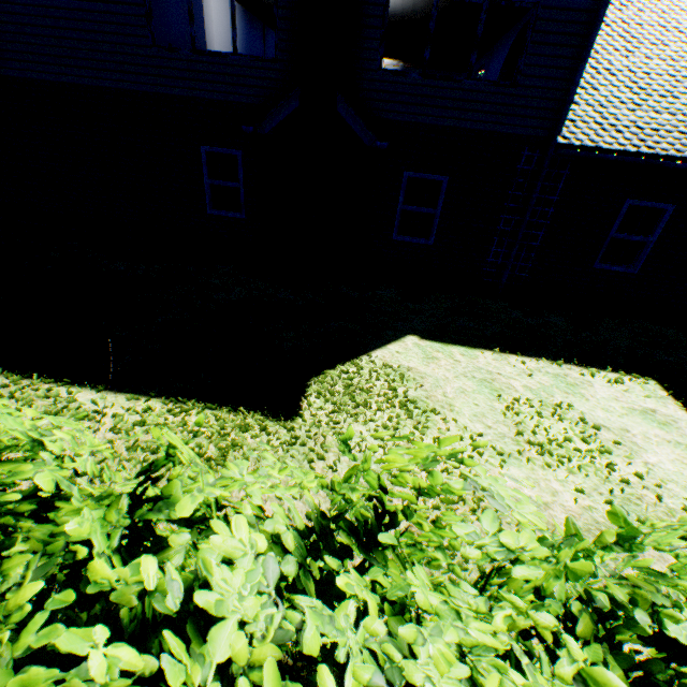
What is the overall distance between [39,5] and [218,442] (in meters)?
10.5

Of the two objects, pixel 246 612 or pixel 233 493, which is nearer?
pixel 246 612

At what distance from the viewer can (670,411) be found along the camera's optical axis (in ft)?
18.6

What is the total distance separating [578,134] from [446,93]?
290 cm

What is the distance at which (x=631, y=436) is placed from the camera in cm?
507

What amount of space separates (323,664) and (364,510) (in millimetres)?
743

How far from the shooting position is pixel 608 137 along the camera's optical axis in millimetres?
7164

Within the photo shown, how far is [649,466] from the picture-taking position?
4.60 meters

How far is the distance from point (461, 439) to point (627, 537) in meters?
3.47

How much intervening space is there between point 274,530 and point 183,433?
351cm

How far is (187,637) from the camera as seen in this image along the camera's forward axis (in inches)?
97.5

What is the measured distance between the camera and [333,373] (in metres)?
5.55

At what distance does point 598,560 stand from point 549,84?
8769mm

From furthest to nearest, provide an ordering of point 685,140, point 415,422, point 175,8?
point 175,8 → point 685,140 → point 415,422

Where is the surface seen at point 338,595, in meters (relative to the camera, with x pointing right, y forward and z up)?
(-0.02, 1.55, -1.14)

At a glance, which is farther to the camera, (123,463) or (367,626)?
(123,463)

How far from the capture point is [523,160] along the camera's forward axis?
759 cm

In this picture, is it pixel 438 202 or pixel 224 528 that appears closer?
pixel 224 528

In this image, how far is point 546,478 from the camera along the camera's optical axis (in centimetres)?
425

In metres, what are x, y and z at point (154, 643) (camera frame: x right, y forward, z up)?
(-1.20, 2.17, -1.90)

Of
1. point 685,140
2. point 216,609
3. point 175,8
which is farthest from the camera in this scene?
point 175,8

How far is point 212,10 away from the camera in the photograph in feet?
36.4

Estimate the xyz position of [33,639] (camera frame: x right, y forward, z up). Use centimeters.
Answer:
(-81, 90, -78)
